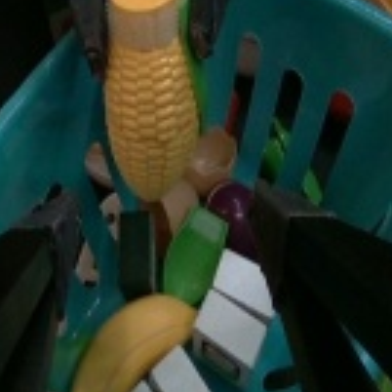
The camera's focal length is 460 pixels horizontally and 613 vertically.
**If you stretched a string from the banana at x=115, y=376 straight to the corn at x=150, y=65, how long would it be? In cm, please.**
14.4 cm

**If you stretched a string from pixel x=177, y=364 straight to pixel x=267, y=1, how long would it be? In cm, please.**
16.3 cm

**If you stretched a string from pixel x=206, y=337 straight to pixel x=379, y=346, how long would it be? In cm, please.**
18.0 cm

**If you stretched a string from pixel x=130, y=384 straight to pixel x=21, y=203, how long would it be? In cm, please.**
9.5 cm

